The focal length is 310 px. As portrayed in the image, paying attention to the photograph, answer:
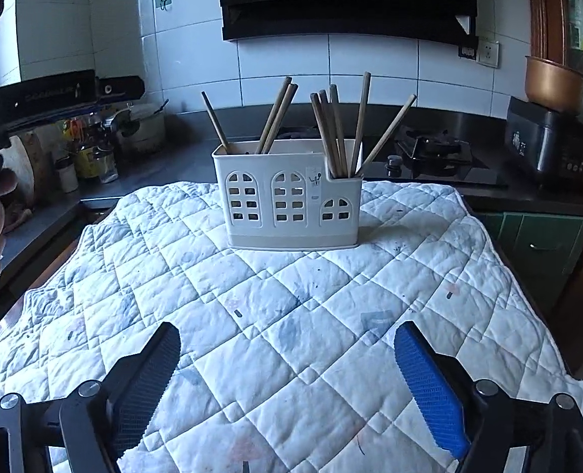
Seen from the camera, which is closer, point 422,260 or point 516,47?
point 422,260

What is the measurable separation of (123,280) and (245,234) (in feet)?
0.632

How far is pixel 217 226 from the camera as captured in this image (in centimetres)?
51.1

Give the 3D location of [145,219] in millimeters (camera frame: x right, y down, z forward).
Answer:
(-279, -34, 551)

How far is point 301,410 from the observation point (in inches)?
9.33

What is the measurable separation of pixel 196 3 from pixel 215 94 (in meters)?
0.389

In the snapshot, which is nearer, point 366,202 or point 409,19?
point 366,202

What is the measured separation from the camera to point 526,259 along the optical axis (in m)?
0.705

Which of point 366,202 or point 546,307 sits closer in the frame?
point 366,202

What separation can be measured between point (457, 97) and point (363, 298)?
1034 mm

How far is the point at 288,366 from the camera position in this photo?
281mm

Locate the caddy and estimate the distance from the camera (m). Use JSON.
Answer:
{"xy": [291, 198], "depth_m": 0.403}

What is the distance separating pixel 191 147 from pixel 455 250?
37.34 inches

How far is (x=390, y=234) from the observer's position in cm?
46.5

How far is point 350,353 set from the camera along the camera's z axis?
290 millimetres

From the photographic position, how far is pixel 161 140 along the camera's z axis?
105.1cm

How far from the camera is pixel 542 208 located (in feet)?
2.071

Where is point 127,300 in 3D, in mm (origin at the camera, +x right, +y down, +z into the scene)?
(-214, 83, 360)
